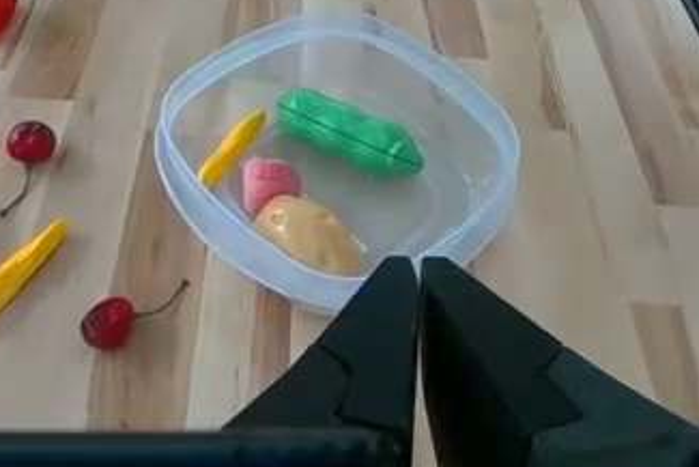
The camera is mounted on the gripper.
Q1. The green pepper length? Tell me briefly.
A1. Around 9.2cm long.

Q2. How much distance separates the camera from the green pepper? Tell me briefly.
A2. 39.3cm.

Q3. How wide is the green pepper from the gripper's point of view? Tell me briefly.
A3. roughly 3.3cm

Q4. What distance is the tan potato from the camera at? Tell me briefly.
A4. It's roughly 34.9cm from the lens.

